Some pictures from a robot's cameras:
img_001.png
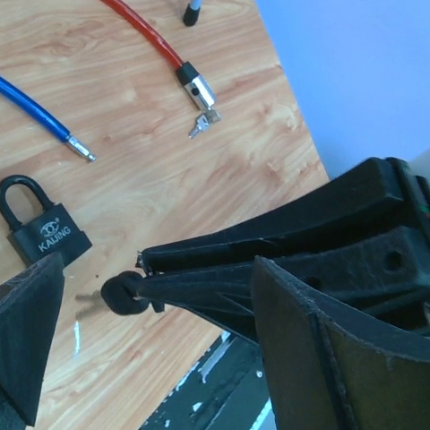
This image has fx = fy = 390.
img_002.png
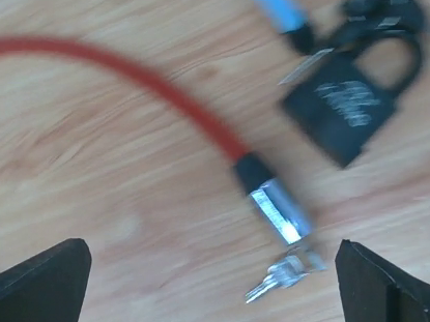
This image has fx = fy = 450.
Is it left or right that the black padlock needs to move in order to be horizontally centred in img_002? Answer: left
